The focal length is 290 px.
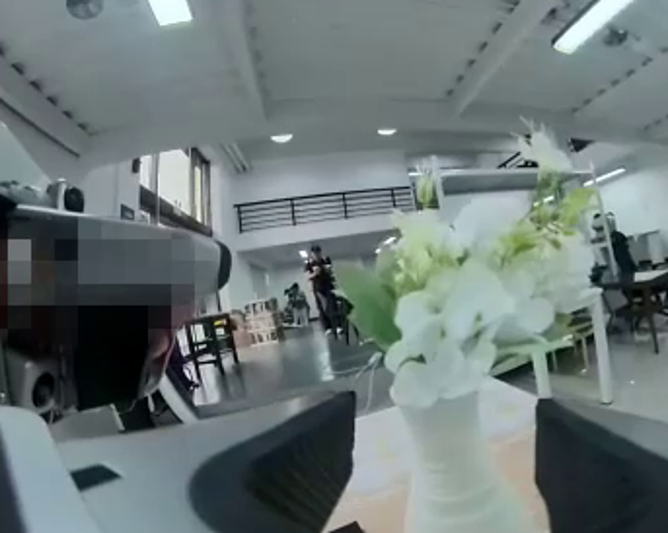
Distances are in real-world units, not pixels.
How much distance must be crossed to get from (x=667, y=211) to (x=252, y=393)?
6.902m

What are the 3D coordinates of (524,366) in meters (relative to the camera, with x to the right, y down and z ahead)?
(1.639, 0.952, 2.173)

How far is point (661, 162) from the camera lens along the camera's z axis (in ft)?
9.089

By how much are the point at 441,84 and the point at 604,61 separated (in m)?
1.861

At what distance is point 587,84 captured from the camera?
7.175 feet

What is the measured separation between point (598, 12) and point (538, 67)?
125.1 centimetres

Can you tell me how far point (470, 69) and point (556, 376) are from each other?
2.979 metres

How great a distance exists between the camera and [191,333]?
4.285 meters

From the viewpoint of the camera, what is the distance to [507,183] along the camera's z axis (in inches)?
101.71

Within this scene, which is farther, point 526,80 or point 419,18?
point 526,80

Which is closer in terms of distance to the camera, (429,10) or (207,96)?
(429,10)

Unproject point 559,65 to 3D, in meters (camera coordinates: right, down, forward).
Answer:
(2.123, -2.135, 1.988)

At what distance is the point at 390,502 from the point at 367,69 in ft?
9.567

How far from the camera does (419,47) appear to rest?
2.059m

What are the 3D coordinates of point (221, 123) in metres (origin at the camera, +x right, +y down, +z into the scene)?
(-1.165, -1.344, 2.807)

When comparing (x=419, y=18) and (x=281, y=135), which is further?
(x=281, y=135)

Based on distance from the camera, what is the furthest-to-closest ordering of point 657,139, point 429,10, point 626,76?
point 657,139 → point 626,76 → point 429,10

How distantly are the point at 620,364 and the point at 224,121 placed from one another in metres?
4.220

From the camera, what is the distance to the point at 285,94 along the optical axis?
2696 millimetres

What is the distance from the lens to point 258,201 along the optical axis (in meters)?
5.953

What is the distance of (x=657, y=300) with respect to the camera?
5.573 feet

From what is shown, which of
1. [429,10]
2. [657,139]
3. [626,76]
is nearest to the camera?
[429,10]

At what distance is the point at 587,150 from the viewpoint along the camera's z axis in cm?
394.6
